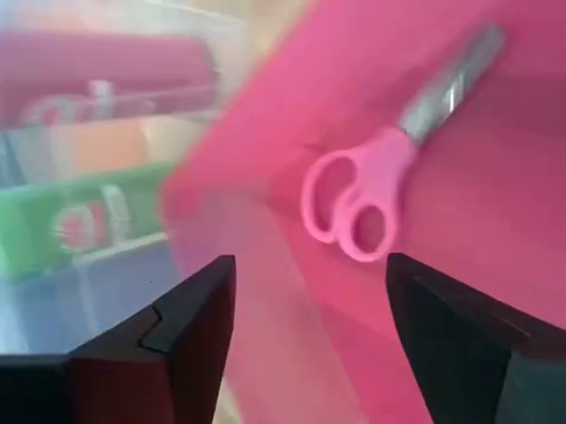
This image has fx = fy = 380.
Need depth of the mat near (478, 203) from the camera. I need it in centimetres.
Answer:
Approximately 15.2 cm
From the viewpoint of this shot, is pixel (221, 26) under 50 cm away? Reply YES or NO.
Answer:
YES
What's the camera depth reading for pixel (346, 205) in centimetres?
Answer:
Approximately 19.1 cm
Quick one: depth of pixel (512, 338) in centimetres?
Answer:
Approximately 6.2 cm
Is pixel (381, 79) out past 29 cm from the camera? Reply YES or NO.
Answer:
NO
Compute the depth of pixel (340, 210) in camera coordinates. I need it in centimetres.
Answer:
Approximately 19.5 cm
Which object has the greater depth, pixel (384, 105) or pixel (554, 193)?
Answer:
Pixel (384, 105)
